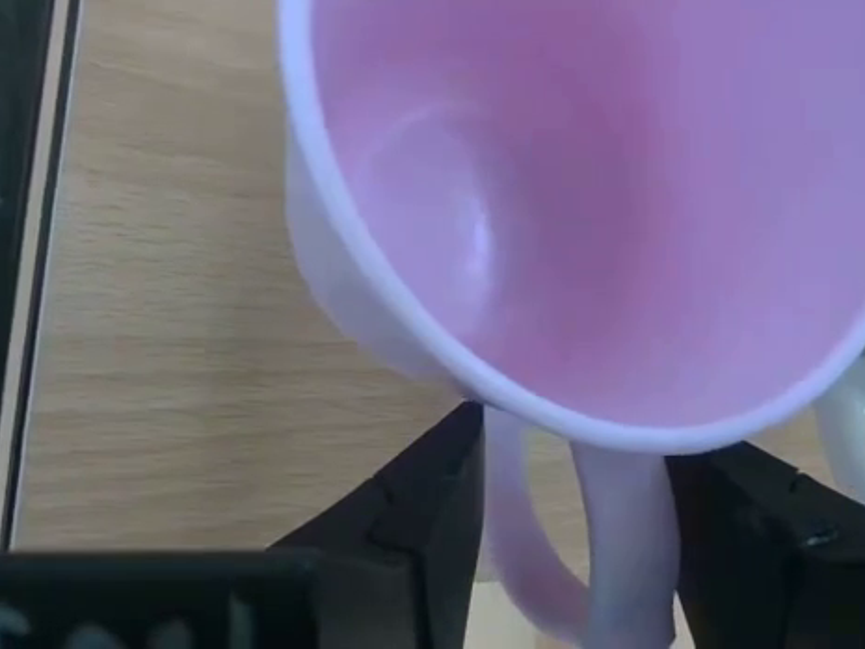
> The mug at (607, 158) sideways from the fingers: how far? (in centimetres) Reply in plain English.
Roughly 1.3 centimetres right for the mug at (607, 158).
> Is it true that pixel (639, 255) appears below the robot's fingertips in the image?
No.
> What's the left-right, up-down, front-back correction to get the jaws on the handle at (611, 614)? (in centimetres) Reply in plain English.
Roughly 0.5 centimetres right, 1.7 centimetres down and 2.8 centimetres back.
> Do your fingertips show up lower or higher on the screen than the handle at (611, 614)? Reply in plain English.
The fingertips are higher in the image.
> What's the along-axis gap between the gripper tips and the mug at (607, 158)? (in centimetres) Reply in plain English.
4.4 centimetres or so.
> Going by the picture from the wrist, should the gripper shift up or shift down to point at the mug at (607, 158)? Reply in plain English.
The gripper should go up.
